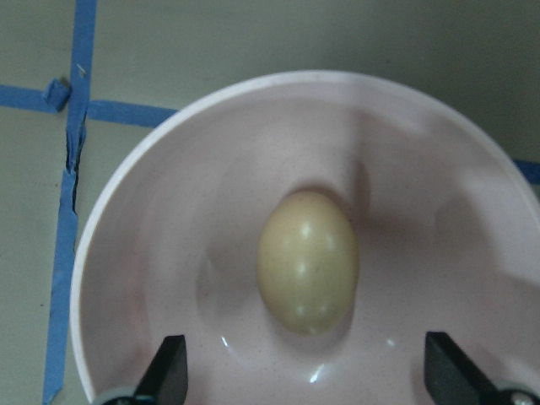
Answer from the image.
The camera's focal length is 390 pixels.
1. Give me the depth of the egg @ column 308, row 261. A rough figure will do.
0.15 m
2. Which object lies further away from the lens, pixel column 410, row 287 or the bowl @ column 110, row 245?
pixel column 410, row 287
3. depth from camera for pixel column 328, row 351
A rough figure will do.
0.18 m
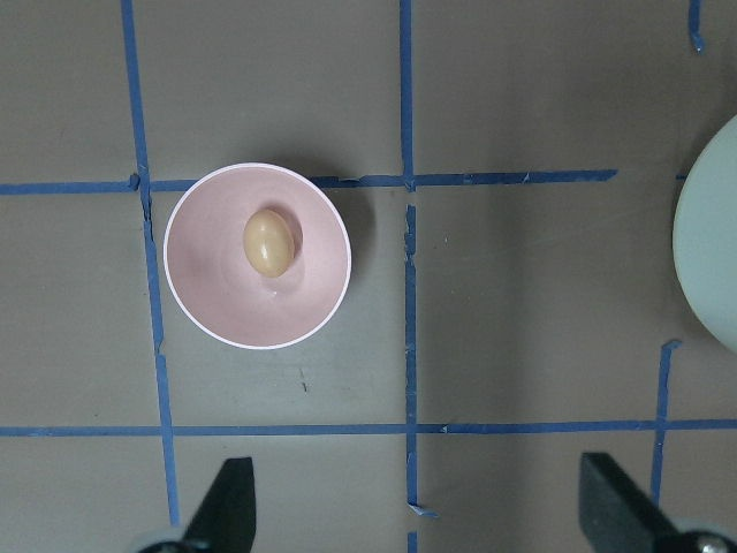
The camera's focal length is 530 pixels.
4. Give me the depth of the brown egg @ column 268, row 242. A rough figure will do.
0.45 m
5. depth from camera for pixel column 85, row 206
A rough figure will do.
0.49 m
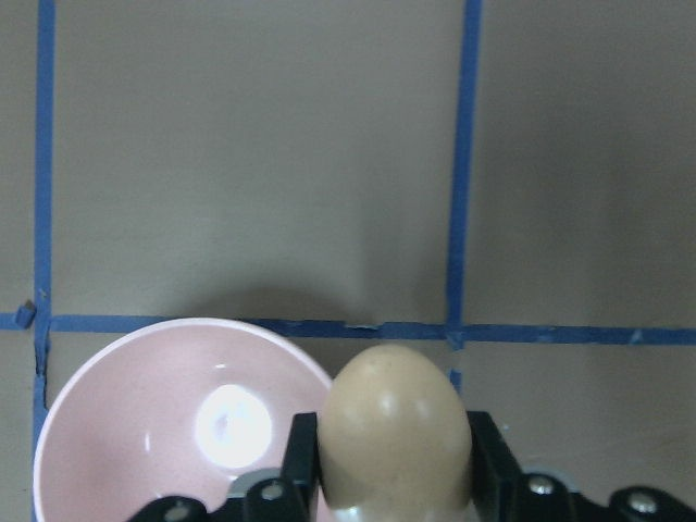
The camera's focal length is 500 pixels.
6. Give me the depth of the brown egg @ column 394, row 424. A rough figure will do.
0.13 m
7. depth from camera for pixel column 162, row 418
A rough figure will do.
0.28 m
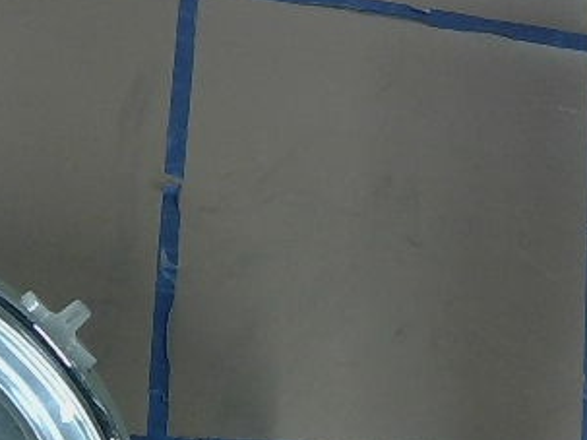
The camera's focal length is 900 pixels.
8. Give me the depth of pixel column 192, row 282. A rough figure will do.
0.44 m
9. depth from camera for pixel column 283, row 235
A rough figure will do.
0.46 m
